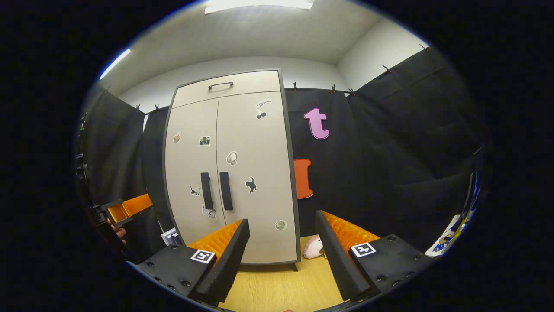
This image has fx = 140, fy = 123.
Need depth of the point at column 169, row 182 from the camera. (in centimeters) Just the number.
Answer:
43.7
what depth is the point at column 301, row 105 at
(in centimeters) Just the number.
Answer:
93.1
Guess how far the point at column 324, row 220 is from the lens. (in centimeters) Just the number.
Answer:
12.2
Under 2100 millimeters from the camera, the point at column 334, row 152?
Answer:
Yep.
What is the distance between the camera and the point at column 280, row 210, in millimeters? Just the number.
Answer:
456
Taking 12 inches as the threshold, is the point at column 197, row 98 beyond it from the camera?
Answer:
Yep.
